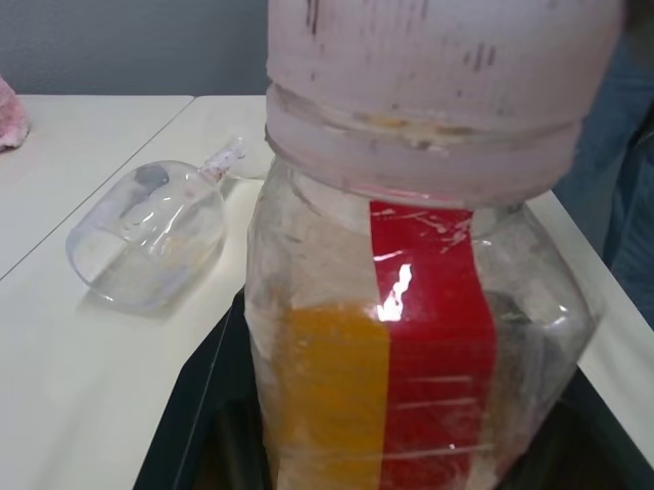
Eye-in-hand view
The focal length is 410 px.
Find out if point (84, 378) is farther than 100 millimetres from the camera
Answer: yes
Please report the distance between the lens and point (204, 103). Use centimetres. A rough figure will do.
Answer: 54 centimetres or so.
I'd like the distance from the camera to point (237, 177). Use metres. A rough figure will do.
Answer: Approximately 0.37 metres.
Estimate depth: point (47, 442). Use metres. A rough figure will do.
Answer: It's roughly 0.18 metres from the lens.
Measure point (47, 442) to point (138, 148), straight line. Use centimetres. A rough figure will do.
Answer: Approximately 33 centimetres.
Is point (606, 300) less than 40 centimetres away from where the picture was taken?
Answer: yes
